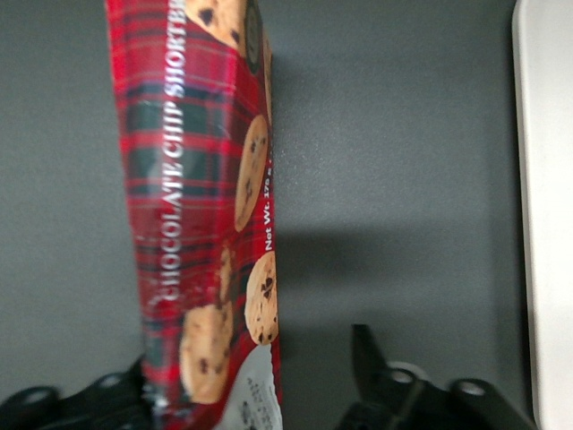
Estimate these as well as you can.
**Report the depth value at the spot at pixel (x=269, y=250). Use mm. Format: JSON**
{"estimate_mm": 177}

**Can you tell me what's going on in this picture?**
A red tartan package of chocolate chip shortbread is seen up close against a grey surface, with black gripper parts at the bottom and a pale edge on the right.

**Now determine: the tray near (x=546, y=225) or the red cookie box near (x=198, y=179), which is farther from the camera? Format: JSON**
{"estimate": "tray"}

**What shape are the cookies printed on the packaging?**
Round

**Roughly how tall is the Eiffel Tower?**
The Eiffel Tower is about 330 metres tall.

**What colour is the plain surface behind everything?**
Dark grey

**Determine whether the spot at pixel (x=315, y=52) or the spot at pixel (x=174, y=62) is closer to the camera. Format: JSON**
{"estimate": "spot at pixel (x=174, y=62)"}

